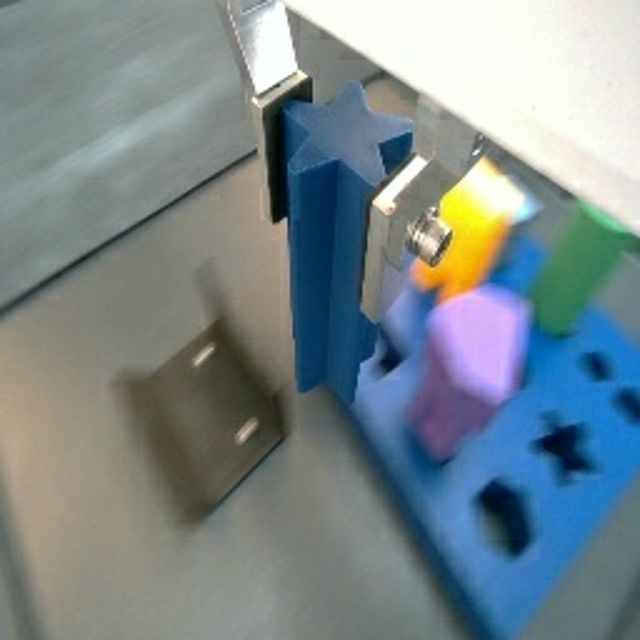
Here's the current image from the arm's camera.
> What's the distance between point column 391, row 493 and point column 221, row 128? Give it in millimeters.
385 mm
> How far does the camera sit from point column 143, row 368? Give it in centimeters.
38.6 cm
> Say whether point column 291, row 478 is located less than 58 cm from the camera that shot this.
Yes
